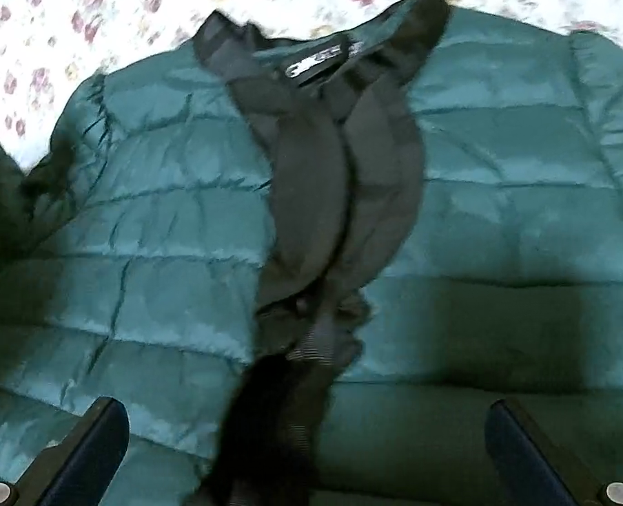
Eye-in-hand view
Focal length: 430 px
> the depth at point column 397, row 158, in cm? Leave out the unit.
21.6
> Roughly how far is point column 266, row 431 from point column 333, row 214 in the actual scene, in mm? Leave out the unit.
103
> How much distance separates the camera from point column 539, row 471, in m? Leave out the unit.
0.073
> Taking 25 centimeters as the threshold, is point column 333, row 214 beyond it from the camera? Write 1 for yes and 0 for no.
0
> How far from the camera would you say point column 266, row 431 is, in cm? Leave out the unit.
14.9
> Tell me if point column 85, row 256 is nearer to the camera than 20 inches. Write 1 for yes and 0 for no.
1
